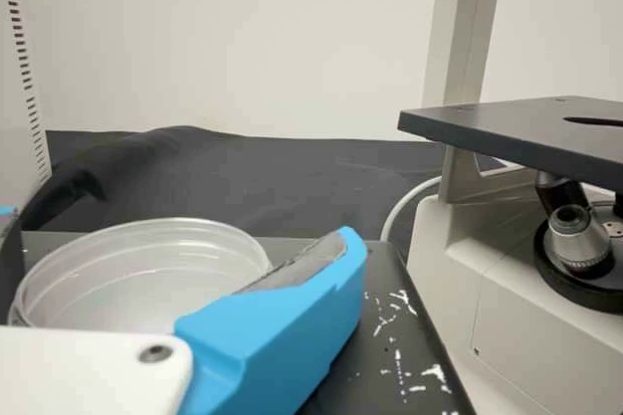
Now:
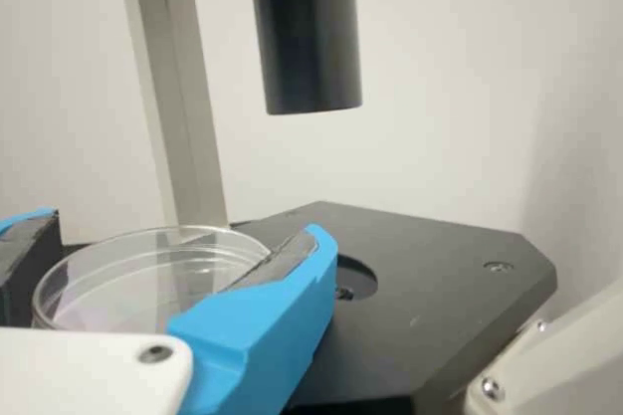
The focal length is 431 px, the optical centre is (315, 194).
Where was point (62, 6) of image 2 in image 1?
out of view
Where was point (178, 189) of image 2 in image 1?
[450, 77]
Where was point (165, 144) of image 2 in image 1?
[454, 28]
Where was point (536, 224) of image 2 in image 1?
out of view
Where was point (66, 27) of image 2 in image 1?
out of view
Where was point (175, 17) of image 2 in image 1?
out of view
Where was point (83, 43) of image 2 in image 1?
out of view
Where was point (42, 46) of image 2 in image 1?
out of view
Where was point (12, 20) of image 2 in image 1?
out of view
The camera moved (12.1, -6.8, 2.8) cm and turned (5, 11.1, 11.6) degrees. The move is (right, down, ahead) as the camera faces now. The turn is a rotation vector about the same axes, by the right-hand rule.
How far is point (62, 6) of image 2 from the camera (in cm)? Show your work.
Same point in image 1: out of view, so can't triangulate
Depth by eye ≈ 78.6 cm
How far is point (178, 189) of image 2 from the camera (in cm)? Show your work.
Same point in image 1: (450, 77)
Lens distortion: small
Without the rotation = (450, 77) rotated by (-5, -11.1, -11.6) degrees = (340, 105)
Disparity in x = 340 − 178 = 162 px
Pixels from centre = 340 − 315 = 25 px
Depth = (focal length × move right − pixels from centre × move ahead) / disparity = (431 × 12.1 − 25 × 2.8) / 162 = (5215.1 − 70) / 162 = 5145.1 / 162 = 31.8 cm
